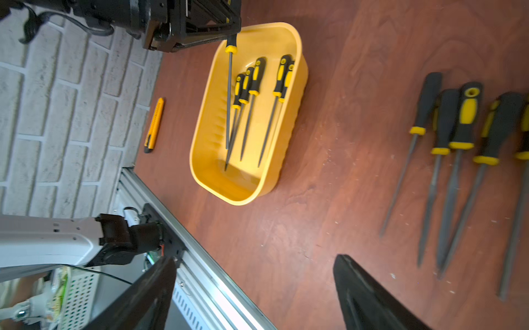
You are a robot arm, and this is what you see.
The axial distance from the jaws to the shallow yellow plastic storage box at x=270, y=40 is 267 mm.
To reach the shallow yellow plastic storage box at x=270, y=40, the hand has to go right.
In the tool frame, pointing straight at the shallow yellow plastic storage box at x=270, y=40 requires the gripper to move up.
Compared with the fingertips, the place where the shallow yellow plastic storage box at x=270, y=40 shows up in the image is higher.
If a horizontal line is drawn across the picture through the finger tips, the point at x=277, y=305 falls below it.
